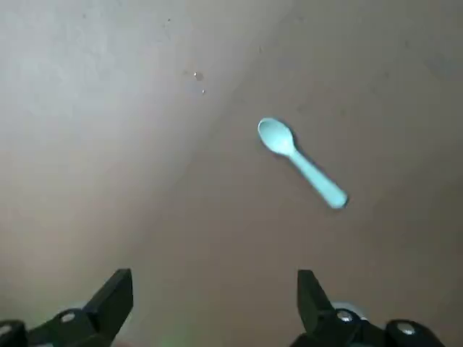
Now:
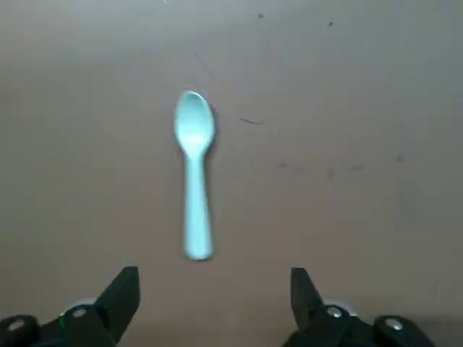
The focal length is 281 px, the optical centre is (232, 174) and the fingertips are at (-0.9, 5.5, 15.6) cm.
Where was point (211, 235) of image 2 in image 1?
[338, 188]
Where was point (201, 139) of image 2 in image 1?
[288, 140]
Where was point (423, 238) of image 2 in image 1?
out of view
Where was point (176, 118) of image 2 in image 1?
[265, 142]
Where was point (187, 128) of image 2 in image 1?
[275, 142]
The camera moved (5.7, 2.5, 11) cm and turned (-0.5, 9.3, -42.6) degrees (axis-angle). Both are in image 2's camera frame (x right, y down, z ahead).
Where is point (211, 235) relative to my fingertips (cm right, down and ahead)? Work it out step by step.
Same point in image 1: (338, 188)
Lens distortion: small
With the camera's turn undone = (338, 188) rotated by (0.5, -9.3, 42.6) degrees = (258, 235)
Parallax in x = 258 - 211 = 47 px
Pixels from centre = 258 - 232 = 26 px
Depth = (focal length × move right - pixels from centre × move ahead) / parallax = (281 × 5.7 - 26 × 11) / 47 = (1601.7 - 286) / 47 = 1315.7 / 47 = 28.0 cm
Right of the camera = (x - centre x) × depth / focal length = (211 - 232) × 28.0 / 281 = -2.1 cm
Down from the camera = (y - centre y) × depth / focal length = (235 - 174) × 28.0 / 281 = 6.1 cm
From the fingertips = (right, down, depth) - fingertips = (-2.1, 6.1, 28.0) - (-0.9, 5.5, 15.6) = (-1.2, 0.6, 12.4) cm
Between the fingers? no
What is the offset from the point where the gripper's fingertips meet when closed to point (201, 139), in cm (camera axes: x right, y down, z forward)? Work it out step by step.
Same point in image 1: (288, 140)
Lens distortion: small
With the camera's turn undone = (288, 140) rotated by (0.5, -9.3, 42.6) degrees = (254, 168)
Parallax in x = 254 - 201 = 53 px
Pixels from centre = 254 - 232 = 22 px
Depth = (focal length × move right - pixels from centre × move ahead) / parallax = (281 × 5.7 - 22 × 11) / 53 = (1601.7 - 242) / 53 = 1359.7 / 53 = 25.7 cm
Right of the camera = (x - centre x) × depth / focal length = (201 - 232) × 25.7 / 281 = -2.8 cm
Down from the camera = (y - centre y) × depth / focal length = (139 - 174) × 25.7 / 281 = -3.2 cm
From the fingertips = (right, down, depth) - fingertips = (-2.8, -3.2, 25.7) - (-0.9, 5.5, 15.6) = (-1.9, -8.7, 10.1) cm
Between the fingers? no
